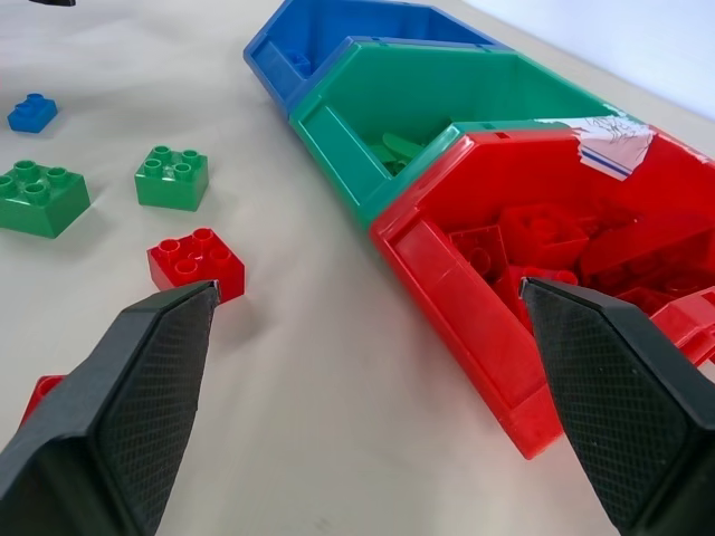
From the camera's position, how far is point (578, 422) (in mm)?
79

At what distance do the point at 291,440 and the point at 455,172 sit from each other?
0.133 metres

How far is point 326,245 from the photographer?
242 mm

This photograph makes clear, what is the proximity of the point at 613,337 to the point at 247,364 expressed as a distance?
0.141 metres

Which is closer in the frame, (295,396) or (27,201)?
(295,396)

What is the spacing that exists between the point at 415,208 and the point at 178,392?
0.148m

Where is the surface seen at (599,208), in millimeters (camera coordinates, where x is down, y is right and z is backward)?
(-34, 143, -252)

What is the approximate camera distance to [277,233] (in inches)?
9.59

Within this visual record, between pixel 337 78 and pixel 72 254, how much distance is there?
0.181m

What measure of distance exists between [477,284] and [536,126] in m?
0.101

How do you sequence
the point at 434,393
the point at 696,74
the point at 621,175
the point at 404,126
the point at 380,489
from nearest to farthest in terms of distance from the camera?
the point at 380,489, the point at 434,393, the point at 621,175, the point at 404,126, the point at 696,74

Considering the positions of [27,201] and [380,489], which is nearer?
[380,489]

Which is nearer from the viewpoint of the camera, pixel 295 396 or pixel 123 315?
pixel 123 315

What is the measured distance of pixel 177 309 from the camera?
3.08 inches

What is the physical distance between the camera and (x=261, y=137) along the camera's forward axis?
0.322 meters

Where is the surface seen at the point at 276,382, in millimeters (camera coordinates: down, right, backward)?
(46, -29, -175)

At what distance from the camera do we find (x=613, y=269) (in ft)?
0.735

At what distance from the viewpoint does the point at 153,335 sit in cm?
6.9

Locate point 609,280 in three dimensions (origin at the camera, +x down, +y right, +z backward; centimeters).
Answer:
(0.7, 13.3, -22.4)

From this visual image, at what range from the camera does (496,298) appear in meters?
0.173

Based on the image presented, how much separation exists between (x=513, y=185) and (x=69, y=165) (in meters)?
0.253

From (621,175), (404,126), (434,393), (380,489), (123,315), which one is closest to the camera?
(123,315)

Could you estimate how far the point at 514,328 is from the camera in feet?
0.537
